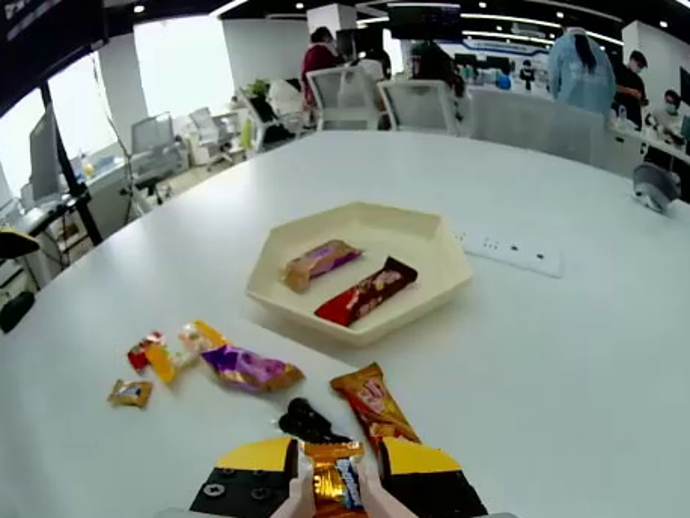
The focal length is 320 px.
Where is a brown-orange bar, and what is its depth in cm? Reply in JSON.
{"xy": [366, 398], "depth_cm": 19.8}
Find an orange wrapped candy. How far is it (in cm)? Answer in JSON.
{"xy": [336, 485], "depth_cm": 10.2}
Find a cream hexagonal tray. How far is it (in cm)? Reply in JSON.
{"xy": [437, 255], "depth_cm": 31.7}
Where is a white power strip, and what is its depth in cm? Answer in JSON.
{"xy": [511, 255], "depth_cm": 32.3}
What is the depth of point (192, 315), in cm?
30.2
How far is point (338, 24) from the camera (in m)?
4.382
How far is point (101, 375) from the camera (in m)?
0.243
